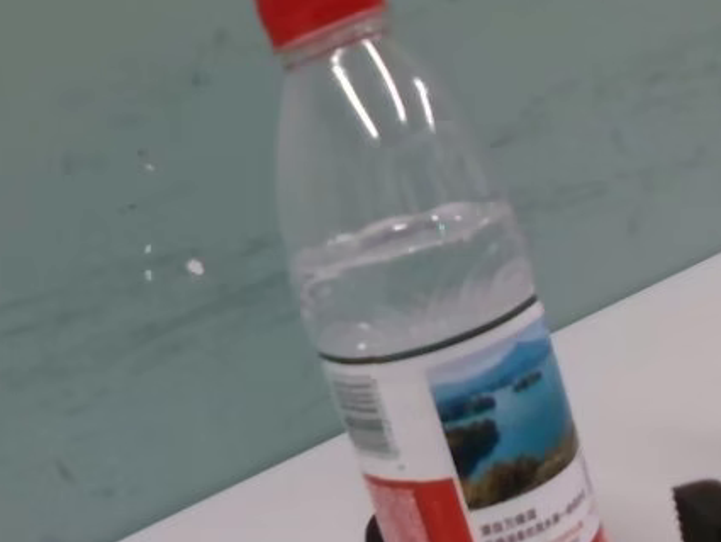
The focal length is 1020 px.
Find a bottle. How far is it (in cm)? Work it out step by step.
Pixel: (402, 237)
Edge pixels: (312, 339), (531, 279)
Apparent size = √((531 − 312)² + (339 − 279)²) = 227 px
Actual size ≈ 6.0 cm
Distance = focal length × actual size ÷ apparent size = 1020 × 6.0 ÷ 227 = 27.0 cm
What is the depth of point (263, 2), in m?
0.265
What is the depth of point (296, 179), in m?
0.272
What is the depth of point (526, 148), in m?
0.630
